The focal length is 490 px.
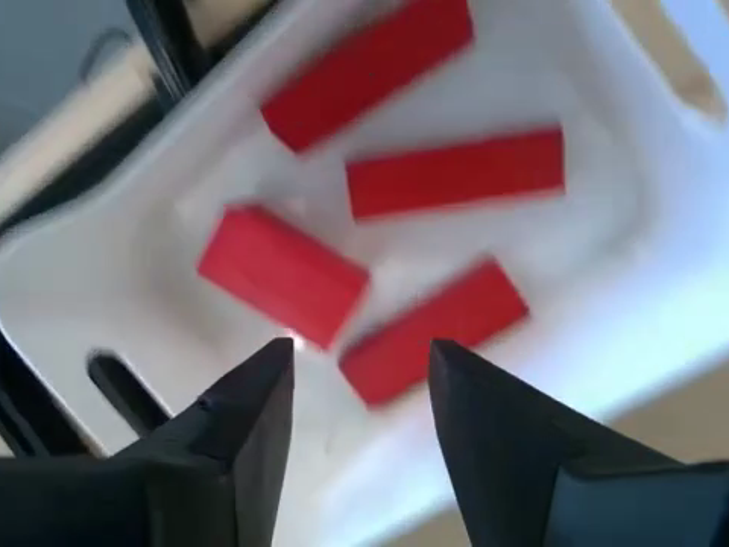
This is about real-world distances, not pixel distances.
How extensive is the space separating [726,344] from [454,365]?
0.522ft

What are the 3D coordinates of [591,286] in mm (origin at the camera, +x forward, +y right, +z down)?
(201, 89, 5)

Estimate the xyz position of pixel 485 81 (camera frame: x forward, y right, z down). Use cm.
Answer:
(18.6, 4.4, -7.1)

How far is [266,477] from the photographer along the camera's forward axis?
0.236ft

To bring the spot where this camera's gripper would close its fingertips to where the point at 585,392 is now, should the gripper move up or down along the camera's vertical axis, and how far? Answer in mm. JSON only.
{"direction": "down", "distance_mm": 29}

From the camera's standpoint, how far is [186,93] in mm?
164

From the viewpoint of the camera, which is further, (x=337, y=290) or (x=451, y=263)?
(x=451, y=263)

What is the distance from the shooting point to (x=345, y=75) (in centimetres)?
18.4

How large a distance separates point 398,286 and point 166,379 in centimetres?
10.0

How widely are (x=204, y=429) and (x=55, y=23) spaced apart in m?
1.332

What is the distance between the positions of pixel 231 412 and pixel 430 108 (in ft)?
0.502

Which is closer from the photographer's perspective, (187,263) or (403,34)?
(403,34)

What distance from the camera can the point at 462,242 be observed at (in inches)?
7.89

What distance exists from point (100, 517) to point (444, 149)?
0.539 feet

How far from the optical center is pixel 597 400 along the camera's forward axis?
0.211m

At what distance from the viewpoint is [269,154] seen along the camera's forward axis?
19.9cm

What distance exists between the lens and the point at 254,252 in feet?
0.582

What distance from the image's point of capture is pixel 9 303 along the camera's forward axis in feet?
0.466

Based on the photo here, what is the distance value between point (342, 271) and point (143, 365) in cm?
8.4

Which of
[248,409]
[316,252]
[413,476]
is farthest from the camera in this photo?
[413,476]

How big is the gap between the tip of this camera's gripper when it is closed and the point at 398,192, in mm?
90

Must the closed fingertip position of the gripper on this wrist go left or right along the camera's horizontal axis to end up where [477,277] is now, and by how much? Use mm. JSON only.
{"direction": "right", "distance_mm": 43}

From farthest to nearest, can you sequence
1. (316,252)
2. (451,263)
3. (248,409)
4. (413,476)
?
(413,476), (451,263), (316,252), (248,409)

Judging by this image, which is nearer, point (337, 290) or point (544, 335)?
point (337, 290)

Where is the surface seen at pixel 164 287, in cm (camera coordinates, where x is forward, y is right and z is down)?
(21.2, -8.9, 0.6)

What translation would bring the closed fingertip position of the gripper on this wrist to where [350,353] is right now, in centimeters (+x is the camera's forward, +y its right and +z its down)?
(10.2, -0.7, 1.4)

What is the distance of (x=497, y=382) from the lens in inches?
3.34
